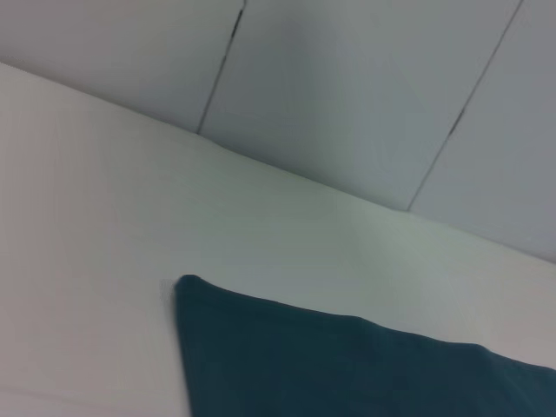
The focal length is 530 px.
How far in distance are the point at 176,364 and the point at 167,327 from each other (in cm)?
3.7

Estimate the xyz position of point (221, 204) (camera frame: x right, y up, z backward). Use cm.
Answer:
(-5.8, 0.9, -61.2)

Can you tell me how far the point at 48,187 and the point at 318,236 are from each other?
31.3cm

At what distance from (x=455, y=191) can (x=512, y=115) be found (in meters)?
0.155

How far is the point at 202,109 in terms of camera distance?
0.812 meters

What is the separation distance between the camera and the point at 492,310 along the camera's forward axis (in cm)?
66.5

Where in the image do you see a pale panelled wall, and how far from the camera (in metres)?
[348, 87], 0.832 metres

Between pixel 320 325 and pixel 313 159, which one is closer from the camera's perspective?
pixel 320 325

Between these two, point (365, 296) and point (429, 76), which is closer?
point (365, 296)

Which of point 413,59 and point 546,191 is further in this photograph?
point 546,191

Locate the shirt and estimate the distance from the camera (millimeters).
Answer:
(187, 287), 419 millimeters

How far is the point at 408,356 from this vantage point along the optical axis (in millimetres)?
471

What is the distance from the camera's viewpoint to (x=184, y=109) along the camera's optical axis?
80.7 cm

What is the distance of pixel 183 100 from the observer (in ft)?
2.631

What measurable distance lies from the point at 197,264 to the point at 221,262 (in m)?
0.028

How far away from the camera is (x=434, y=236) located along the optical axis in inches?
33.98

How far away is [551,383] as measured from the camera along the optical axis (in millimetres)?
535

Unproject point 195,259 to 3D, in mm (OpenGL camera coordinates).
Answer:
(-68, -42, -471)

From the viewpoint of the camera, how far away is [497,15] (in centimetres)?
82.1
